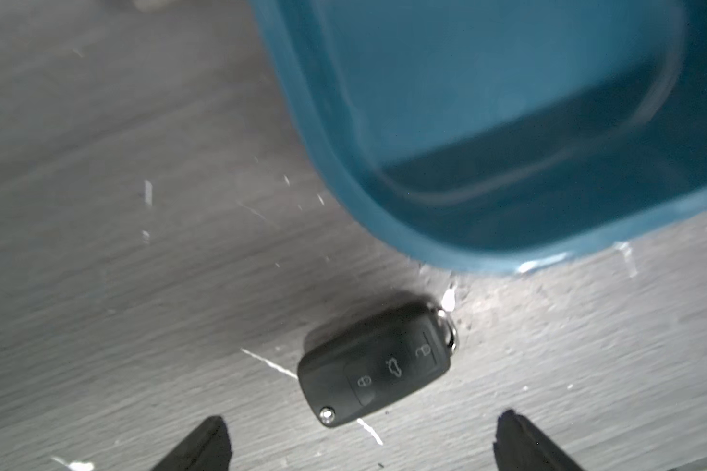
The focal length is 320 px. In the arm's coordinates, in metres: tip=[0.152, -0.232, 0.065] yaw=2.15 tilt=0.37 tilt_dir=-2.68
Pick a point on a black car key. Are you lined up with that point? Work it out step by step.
Black car key: at (394, 352)
Going straight down, the gripper lands at: (353, 376)
Offset right in the picture ≈ 0.016 m
Offset up in the picture ≈ 0.010 m
Picture right, in the arm's axes = (cos(yaw), sin(yaw)) = (cos(2.15), sin(2.15)) = (-0.547, 0.837)
Picture up, in the arm's axes = (-sin(yaw), cos(yaw)) = (-0.837, -0.547)
Move = offset right × picture right + offset up × picture up = 0.016 × (-0.547, 0.837) + 0.010 × (-0.837, -0.547) = (-0.017, 0.008) m
New position = tip + move = (0.152, -0.232) + (-0.017, 0.008) = (0.135, -0.224) m
Length of the move = √((-0.017)² + 0.008²) = 0.019 m
Lined up (within 0.02 m)? 0.019 < 0.02, so yes
